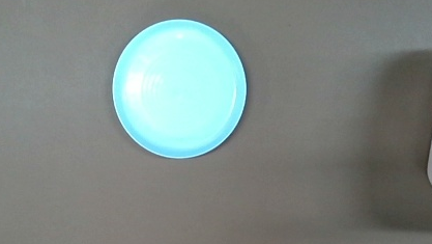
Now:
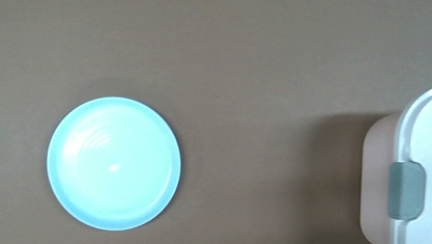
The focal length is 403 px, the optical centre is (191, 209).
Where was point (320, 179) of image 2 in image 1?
[390, 119]
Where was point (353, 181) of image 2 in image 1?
[425, 123]
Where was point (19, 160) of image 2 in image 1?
[84, 81]
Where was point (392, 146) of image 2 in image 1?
out of view
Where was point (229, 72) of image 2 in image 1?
out of view
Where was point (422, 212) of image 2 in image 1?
out of view
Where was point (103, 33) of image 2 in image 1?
out of view
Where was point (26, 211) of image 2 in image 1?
[89, 133]
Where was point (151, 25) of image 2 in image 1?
out of view
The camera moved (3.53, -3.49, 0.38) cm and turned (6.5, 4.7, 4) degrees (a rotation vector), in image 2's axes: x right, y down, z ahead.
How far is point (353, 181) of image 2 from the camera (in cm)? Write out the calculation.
In image 1: (425, 123)
Lens distortion: small
With the camera's turn undone = (425, 123) rotated by (-6.5, -4.7, -4) degrees = (374, 158)
Parallax in y = 158 - 181 = -23 px
Pixels from centre = 158 - 209 = -51 px
Depth = (focal length * move down - pixels from centre * move ahead) / parallax = (403 * (-3.49) - (-51) * 0.38) / (-23) = (-1406.47 - (-19.38)) / (-23) = -1387.09 / (-23) = 60.3 cm
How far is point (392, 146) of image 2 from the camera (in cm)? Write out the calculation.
In image 1: out of view, so can't triangulate
Depth ≈ 46.6 cm
